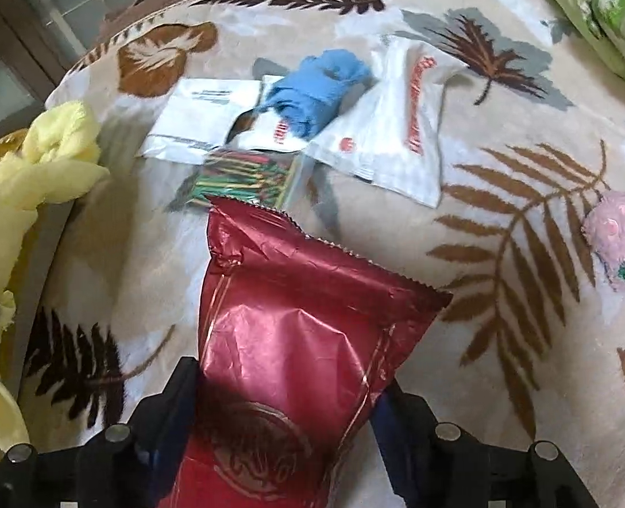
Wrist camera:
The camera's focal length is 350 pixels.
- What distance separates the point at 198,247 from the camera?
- 0.189 m
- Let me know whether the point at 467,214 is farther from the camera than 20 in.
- no
